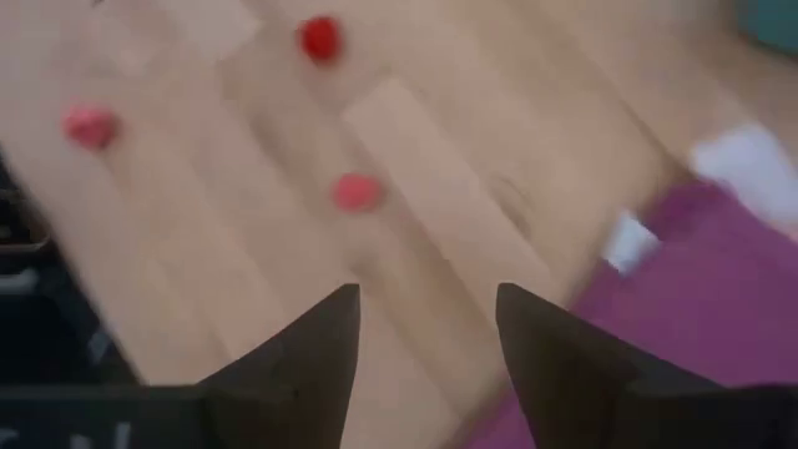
[request] which direction should the robot hand go, and how much, to face the red fruit at [319, 33] straight on
Answer in cm.
[reply] 5.6 to the left, 7.9 up
[request] How far forward until the jaws are level with the red fruit at [319, 33]? Answer in cm. Just the number.
[reply] 17.2
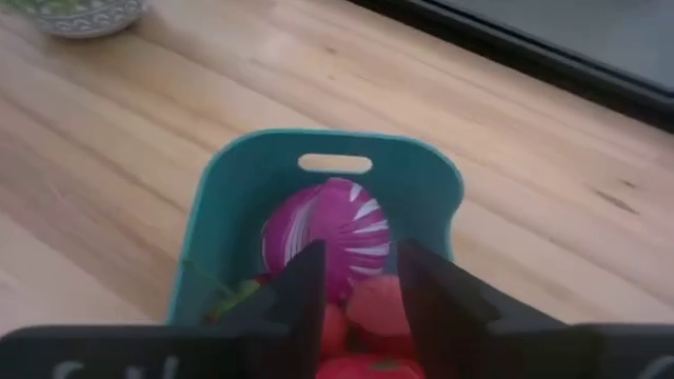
[request] which direction should the robot hand go, and how much, to face the red fruit at [335, 327] straight on
Answer in cm.
[reply] 1.0 to the left, 3.5 down
[request] How far forward until the jaws are level with the pink lumpy fruit at [333, 214]? Answer in cm. Just the number.
[reply] 3.4
